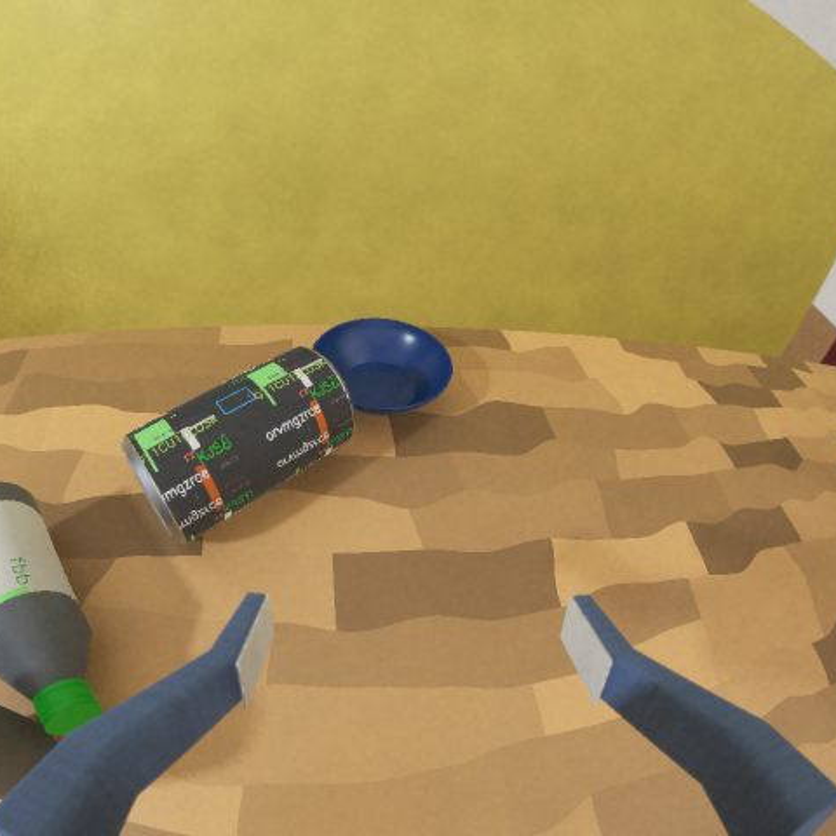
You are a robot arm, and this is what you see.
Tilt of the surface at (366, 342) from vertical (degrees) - 43 deg
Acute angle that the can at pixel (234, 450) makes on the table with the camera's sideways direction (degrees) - 47 deg
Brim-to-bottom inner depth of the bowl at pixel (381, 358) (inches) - 1.0 in
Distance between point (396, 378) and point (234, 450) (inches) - 6.2 in
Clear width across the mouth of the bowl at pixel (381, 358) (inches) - 3.8 in
